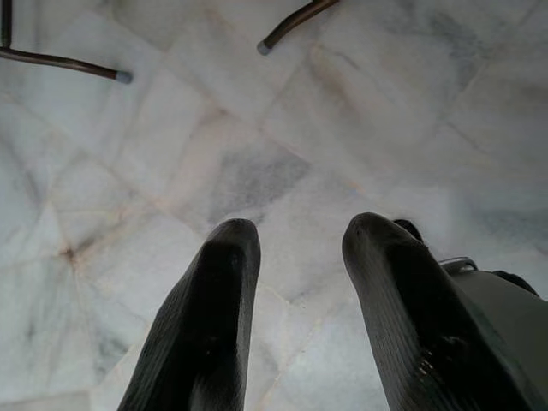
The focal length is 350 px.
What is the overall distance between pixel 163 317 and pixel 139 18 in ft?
3.076

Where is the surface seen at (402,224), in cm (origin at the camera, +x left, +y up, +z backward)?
(-22.0, -3.1, -62.2)

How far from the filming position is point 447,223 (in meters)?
0.617

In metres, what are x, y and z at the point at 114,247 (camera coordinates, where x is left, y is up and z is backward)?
(0.372, -0.091, -0.777)

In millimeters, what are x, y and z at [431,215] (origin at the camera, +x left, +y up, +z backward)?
(-274, -14, -622)

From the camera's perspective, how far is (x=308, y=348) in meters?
0.661

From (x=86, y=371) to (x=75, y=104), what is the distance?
0.631 m

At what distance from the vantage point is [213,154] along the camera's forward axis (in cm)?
72.1

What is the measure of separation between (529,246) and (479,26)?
0.396 metres

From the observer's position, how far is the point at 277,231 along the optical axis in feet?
2.240

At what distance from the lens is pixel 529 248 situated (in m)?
0.589

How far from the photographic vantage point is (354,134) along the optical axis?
65.7 cm

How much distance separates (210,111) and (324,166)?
0.270 meters

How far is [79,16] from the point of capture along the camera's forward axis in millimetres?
851

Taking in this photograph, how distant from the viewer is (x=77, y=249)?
2.648 feet

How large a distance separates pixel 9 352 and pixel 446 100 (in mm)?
1137

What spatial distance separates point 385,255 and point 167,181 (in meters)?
0.726

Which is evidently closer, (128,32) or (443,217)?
(443,217)

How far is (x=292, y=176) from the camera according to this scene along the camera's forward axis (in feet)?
2.230

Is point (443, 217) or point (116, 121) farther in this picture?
point (116, 121)
